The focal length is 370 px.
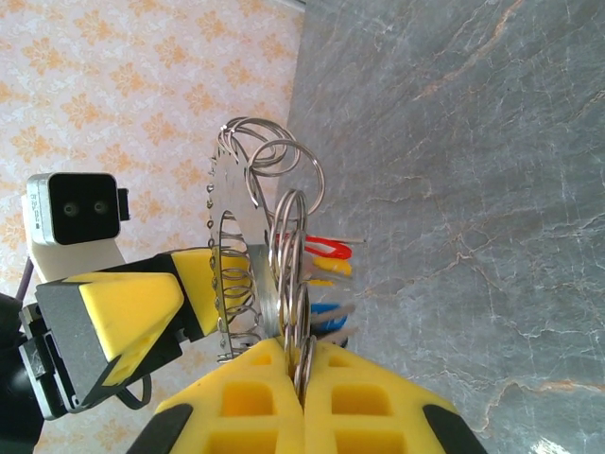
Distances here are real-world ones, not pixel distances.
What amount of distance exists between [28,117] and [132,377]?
58.3 cm

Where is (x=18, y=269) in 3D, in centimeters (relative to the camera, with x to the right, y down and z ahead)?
(-46.7, 7.3, 59.4)

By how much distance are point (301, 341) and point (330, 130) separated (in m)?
0.47

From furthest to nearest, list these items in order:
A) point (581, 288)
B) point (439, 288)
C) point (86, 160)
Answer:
point (86, 160), point (439, 288), point (581, 288)

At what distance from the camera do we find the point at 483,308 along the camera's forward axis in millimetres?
264

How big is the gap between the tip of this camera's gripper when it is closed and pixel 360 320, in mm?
316

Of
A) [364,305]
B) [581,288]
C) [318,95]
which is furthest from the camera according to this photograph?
[318,95]

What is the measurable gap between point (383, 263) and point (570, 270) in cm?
17.8

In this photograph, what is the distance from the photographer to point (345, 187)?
0.46 metres

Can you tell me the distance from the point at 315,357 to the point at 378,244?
314mm

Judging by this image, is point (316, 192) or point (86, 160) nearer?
point (316, 192)

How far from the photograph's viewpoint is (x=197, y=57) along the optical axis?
68.7 centimetres

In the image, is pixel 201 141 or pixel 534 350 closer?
pixel 534 350

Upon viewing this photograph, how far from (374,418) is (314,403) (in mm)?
11

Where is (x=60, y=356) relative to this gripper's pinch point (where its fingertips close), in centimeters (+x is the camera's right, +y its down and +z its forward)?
(-11.4, 2.6, 7.5)

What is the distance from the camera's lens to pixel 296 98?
0.67 meters

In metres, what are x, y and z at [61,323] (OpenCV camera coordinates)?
(-0.109, 0.044, 0.164)

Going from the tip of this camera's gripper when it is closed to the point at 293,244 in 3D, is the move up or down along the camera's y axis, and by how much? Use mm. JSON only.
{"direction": "up", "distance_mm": 30}

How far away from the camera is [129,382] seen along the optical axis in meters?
0.19

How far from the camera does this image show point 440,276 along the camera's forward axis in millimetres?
305

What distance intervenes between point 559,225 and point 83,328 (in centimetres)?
26.3

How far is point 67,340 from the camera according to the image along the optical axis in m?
0.16

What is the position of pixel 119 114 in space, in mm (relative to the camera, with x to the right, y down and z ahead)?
(-326, -190, 640)

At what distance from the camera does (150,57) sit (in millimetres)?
654

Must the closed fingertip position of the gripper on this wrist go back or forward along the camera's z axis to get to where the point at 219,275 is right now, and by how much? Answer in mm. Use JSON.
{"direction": "forward", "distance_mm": 100}

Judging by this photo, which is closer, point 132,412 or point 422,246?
point 422,246

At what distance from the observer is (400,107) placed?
1.260 feet
